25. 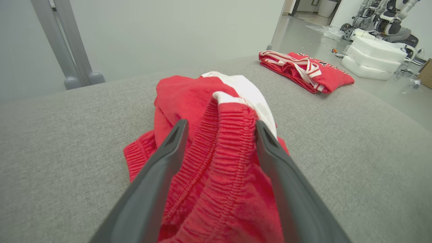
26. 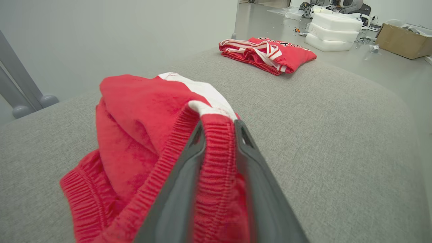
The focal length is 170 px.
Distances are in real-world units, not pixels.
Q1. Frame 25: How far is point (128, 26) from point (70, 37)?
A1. That's roughly 16.0 cm.

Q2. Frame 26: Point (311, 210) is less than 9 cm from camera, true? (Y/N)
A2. N.

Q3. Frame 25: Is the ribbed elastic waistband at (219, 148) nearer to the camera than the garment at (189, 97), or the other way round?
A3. Looks like the ribbed elastic waistband.

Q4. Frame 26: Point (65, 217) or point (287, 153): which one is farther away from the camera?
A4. Point (287, 153) lies farther out.

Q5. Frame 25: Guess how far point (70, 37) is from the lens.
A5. Roughly 43.1 cm from the viewpoint.

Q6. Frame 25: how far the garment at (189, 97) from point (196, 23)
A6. That's roughly 60.5 cm.

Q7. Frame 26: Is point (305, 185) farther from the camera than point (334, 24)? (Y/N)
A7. N.

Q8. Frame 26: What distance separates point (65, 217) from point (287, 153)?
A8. My estimate is 21.3 cm.

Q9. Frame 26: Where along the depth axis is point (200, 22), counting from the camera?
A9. That's 77.0 cm.

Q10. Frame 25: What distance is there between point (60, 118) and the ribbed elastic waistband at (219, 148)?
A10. Roughly 21.6 cm.

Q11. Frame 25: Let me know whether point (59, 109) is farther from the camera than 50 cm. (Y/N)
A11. N.

